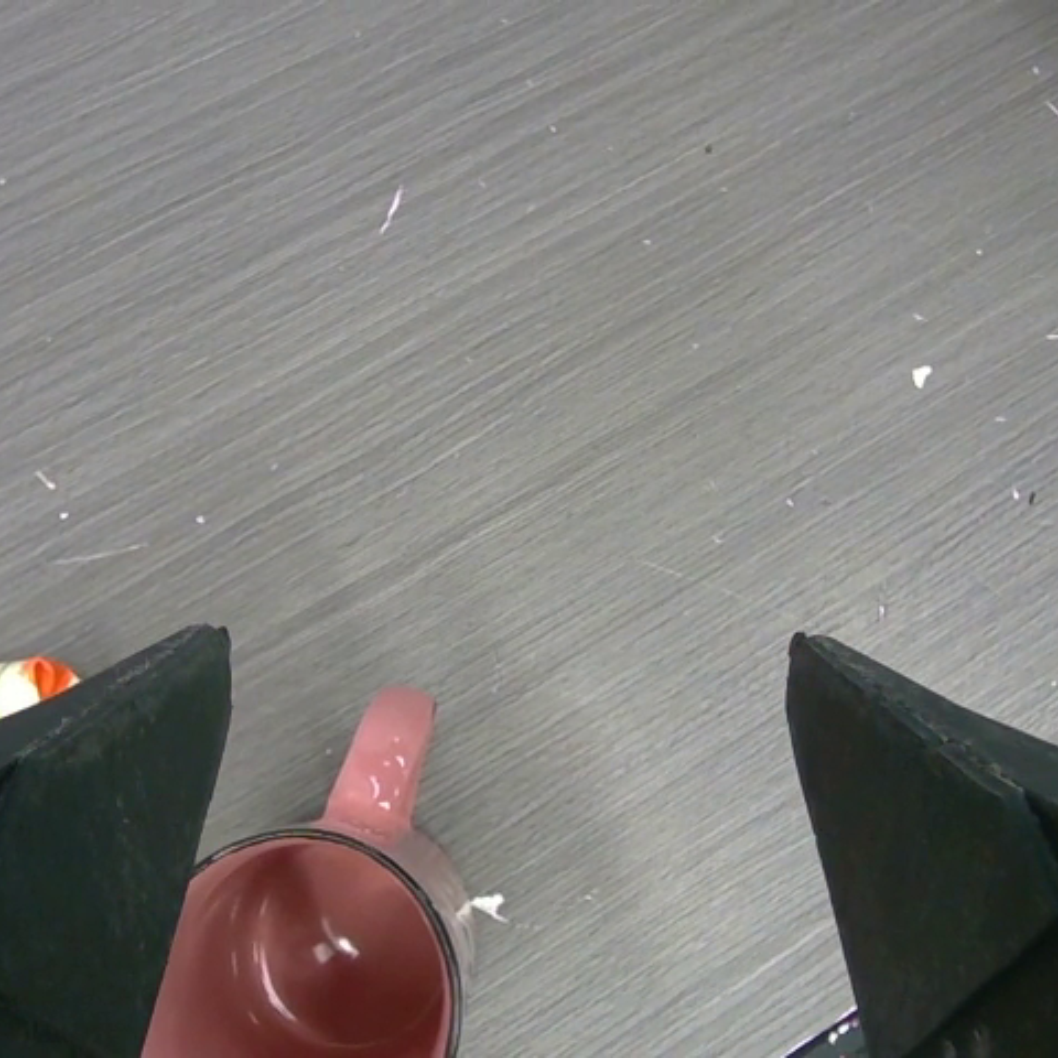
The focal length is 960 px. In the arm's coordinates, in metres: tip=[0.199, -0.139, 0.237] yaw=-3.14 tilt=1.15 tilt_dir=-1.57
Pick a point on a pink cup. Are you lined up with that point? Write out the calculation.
Pink cup: at (318, 964)
Spot straight below the gripper: (506, 745)
Offset right in the picture ≈ -0.066 m
Offset up in the picture ≈ -0.077 m
Picture right, in the arm's axes = (cos(yaw), sin(yaw)) = (cos(-3.14), sin(-3.14)) = (-1.000, -0.002)
Picture up, in the arm's axes = (-sin(yaw), cos(yaw)) = (0.002, -1.000)
Move = offset right × picture right + offset up × picture up = -0.066 × (-1.000, -0.002) + (-0.077) × (0.002, -1.000) = (0.066, 0.077) m
Target = tip + move = (0.199, -0.139) + (0.066, 0.077) = (0.265, -0.062) m
Distance to move = √(0.066² + 0.077²) = 0.101 m
Lined up (within 0.02 m)? 0.101 ≥ 0.02, so no
